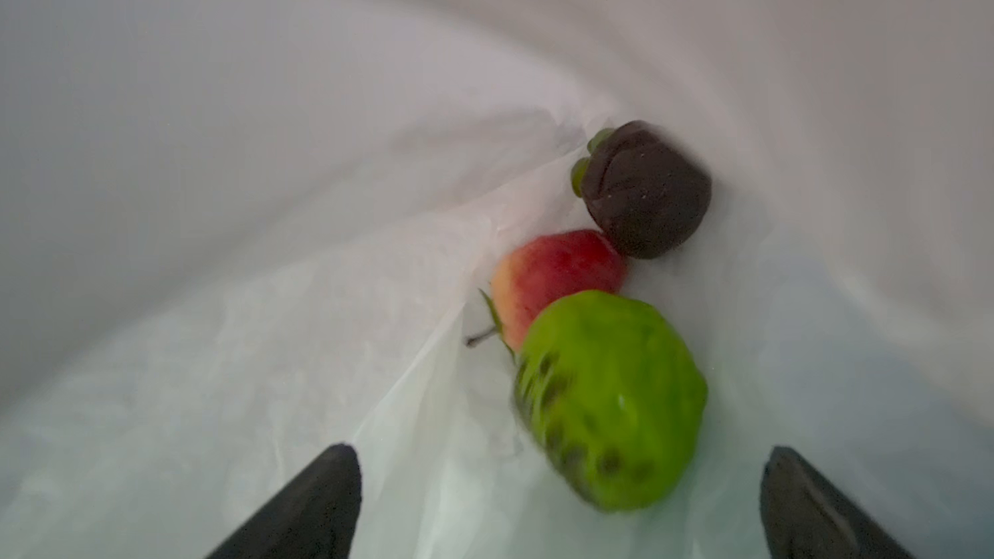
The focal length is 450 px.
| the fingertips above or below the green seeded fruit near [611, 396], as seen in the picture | below |
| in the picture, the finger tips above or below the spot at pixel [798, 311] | below |
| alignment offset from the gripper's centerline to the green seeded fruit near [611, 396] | 17 mm right and 22 mm down |
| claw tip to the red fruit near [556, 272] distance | 88 mm |
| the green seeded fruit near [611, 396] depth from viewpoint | 140 mm |
